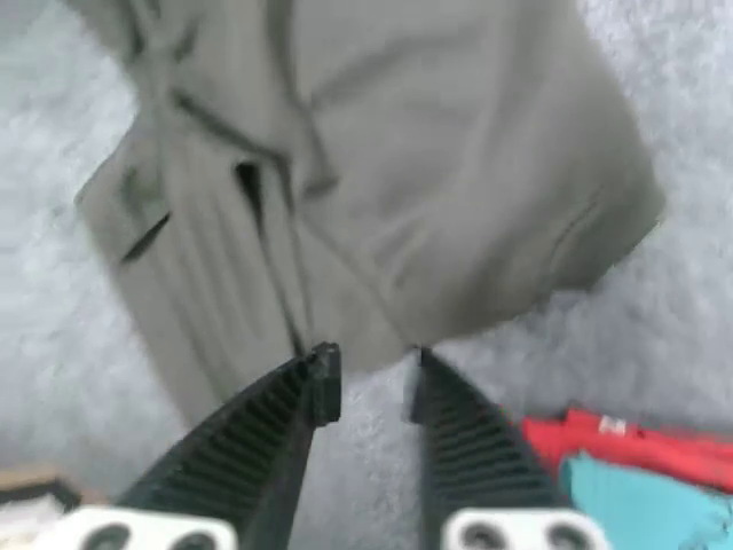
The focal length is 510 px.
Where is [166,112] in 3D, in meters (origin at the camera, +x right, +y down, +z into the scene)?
(-0.078, -0.060, 0.190)

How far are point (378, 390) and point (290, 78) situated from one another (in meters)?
0.135

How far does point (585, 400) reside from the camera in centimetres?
24.9

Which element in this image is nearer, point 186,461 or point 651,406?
point 186,461

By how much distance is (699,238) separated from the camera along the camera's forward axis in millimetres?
236

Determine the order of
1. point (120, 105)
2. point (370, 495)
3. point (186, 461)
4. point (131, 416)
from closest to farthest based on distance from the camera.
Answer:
point (186, 461) → point (120, 105) → point (131, 416) → point (370, 495)

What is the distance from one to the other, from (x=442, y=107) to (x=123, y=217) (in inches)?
5.14

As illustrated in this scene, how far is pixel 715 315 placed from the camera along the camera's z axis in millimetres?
248

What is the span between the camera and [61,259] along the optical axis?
19.7cm

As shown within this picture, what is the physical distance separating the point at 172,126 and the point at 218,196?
30mm

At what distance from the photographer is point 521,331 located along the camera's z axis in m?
0.235

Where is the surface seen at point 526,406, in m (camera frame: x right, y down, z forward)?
(0.070, 0.062, 0.245)

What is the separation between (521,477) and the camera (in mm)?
86

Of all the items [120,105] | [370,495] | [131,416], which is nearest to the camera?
[120,105]

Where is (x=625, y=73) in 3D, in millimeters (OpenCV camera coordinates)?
(102, -83, 213)

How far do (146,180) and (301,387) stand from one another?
12.3 cm

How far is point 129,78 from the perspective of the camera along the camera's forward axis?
186mm

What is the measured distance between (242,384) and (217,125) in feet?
0.349

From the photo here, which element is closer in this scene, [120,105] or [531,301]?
[120,105]

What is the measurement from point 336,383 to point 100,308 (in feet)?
0.422

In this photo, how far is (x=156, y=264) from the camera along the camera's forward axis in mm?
203

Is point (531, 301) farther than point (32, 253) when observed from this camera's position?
Yes

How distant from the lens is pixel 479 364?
0.236 metres
